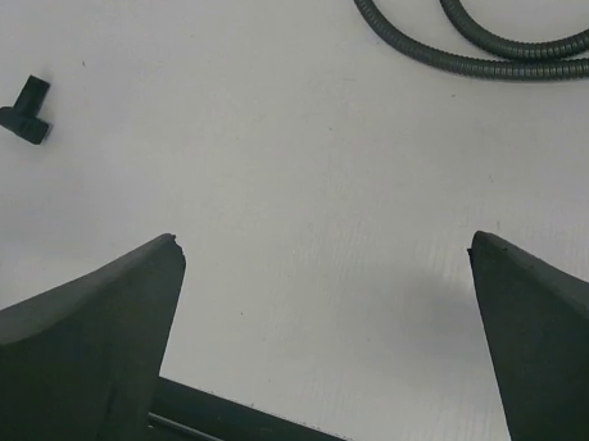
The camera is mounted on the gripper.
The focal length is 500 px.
Is the hose less than 20 cm from the gripper's fingertips?
Answer: no
